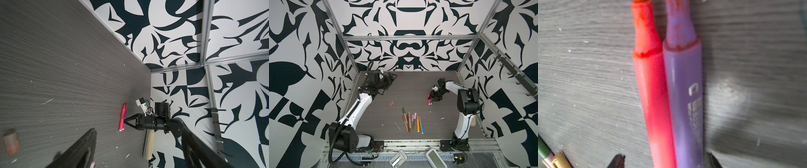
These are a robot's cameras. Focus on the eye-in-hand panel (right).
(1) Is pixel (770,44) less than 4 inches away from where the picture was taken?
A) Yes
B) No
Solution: A)
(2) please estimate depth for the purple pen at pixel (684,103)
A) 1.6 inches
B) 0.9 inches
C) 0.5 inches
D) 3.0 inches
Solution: D)
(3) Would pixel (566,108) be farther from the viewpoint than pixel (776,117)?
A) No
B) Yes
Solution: B)
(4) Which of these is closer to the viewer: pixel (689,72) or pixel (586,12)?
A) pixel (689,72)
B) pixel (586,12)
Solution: A)
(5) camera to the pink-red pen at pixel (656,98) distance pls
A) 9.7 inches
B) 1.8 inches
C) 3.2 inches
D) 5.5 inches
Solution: C)
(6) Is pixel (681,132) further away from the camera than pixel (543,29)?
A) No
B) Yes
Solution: A)
